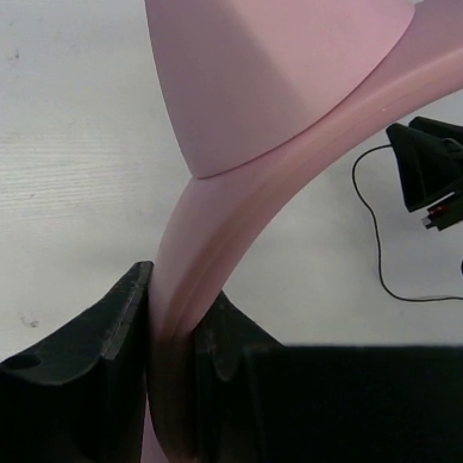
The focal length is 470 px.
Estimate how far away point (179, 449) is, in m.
0.110
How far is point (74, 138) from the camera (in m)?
0.492
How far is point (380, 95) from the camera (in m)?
0.077
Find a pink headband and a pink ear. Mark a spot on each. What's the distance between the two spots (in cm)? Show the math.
Pink headband: pixel (292, 54), depth ~ 8.2 cm
Pink ear: pixel (270, 25), depth ~ 8.3 cm
Difference across the image ~ 0.7 cm
Depth difference = 8.3 - 8.2 = 0.1 cm
Total distance = sqrt(difference across the image**2 + depth difference**2) = sqrt(0.7**2 + 0.1**2) = 0.7 cm
